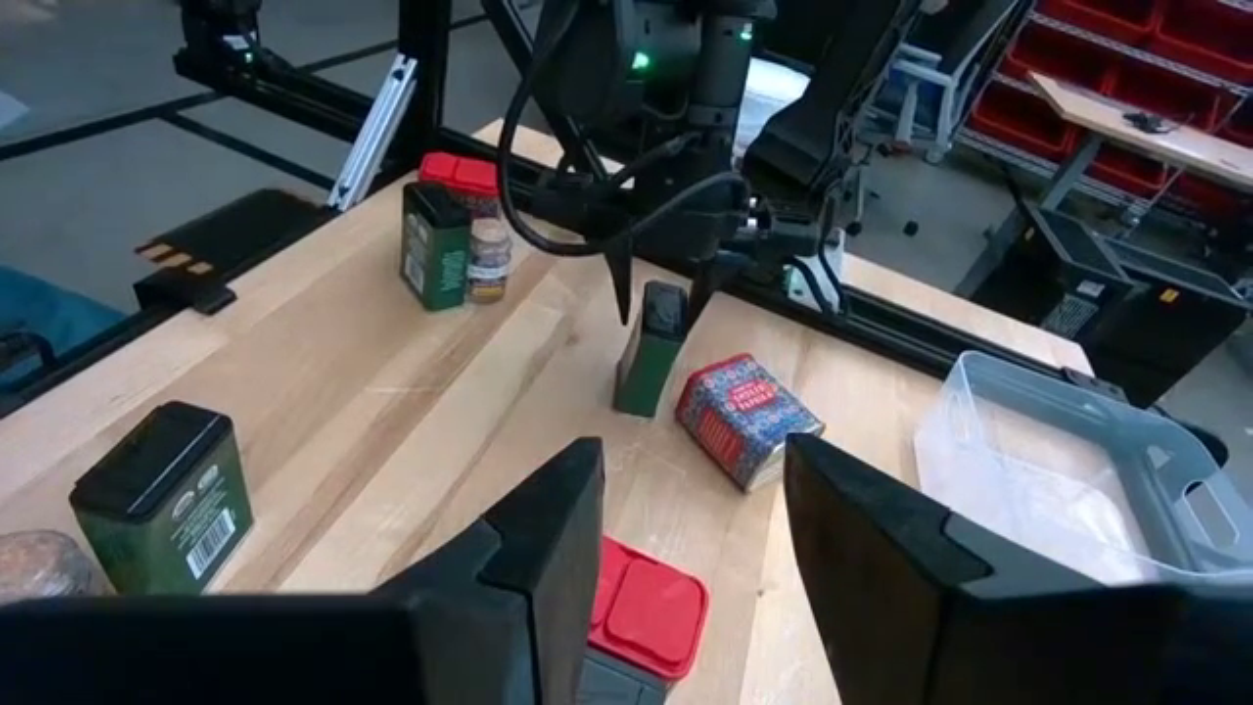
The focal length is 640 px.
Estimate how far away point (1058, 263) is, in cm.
196.2
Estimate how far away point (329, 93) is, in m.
0.687
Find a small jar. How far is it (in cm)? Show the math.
Location: (490, 232)
Edges: (486, 303), (492, 219)
Apparent size = √((492 − 486)² + (303 − 219)²) = 84 px
True size ≈ 6.6 cm
Distance from the camera = focal length × true size ÷ apparent size = 640 × 6.6 ÷ 84 = 50.3 cm
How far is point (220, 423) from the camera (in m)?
0.279
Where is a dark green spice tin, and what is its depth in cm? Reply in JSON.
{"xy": [159, 500], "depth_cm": 25.0}
